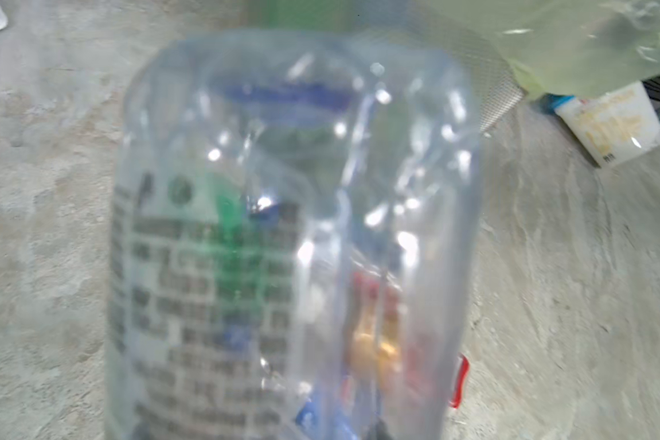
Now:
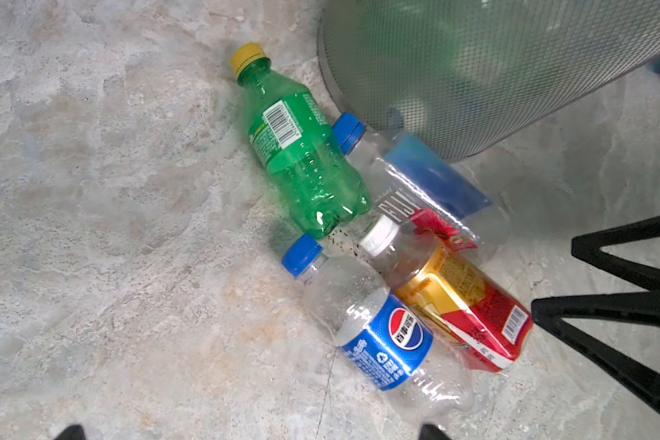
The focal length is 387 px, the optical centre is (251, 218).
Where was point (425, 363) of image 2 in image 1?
hidden
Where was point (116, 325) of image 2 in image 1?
out of view
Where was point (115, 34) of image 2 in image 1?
[44, 152]
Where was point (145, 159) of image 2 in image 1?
[78, 265]
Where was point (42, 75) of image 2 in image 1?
out of view
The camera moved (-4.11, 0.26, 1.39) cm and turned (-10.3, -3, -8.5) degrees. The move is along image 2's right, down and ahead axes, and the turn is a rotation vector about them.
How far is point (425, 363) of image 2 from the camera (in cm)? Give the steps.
Same point in image 1: hidden, so can't triangulate
Depth: about 26.1 cm
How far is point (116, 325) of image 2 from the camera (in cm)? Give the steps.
Same point in image 1: out of view, so can't triangulate
Depth: about 28.4 cm
